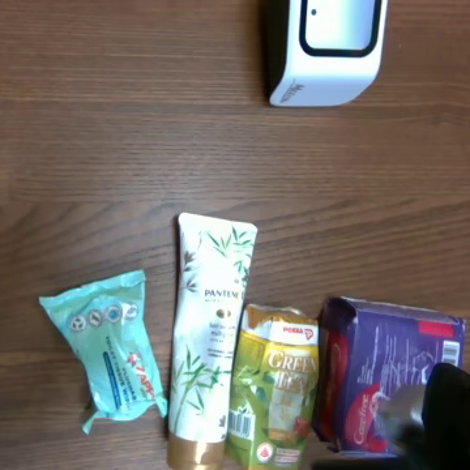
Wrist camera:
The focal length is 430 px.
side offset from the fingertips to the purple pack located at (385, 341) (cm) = right 17
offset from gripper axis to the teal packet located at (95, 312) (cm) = left 8 and down 13
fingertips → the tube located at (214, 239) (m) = 0.28
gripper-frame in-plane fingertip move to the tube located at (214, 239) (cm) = right 2 and down 9
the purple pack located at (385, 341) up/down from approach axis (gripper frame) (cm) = down 17
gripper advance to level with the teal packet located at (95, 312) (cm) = 21
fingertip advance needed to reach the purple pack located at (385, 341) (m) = 0.22
